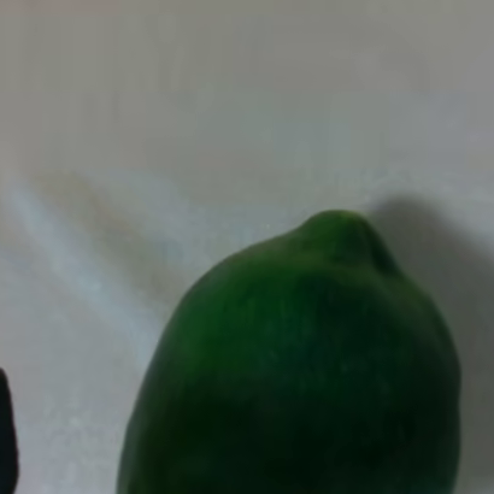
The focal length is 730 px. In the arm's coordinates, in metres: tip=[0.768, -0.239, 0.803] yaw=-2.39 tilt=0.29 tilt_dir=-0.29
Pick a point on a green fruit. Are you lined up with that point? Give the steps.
Green fruit: at (299, 394)
Going straight down, the gripper lands at: (294, 396)
Offset right in the picture ≈ 0.001 m
Offset up in the picture ≈ 0.000 m
Picture right, in the arm's axes = (cos(yaw), sin(yaw)) = (cos(-2.39), sin(-2.39)) = (-0.731, -0.683)
Picture up, in the arm's axes = (-sin(yaw), cos(yaw)) = (0.683, -0.731)
Move = offset right × picture right + offset up × picture up = 0.001 × (-0.731, -0.683) + 0.000 × (0.683, -0.731) = (-0.001, -0.001) m
New position = tip + move = (0.768, -0.239) + (-0.001, -0.001) = (0.767, -0.240) m
Length of the move = √((-0.001)² + (-0.001)²) = 0.001 m
Lined up (within 0.02 m)? 0.001 < 0.02, so yes
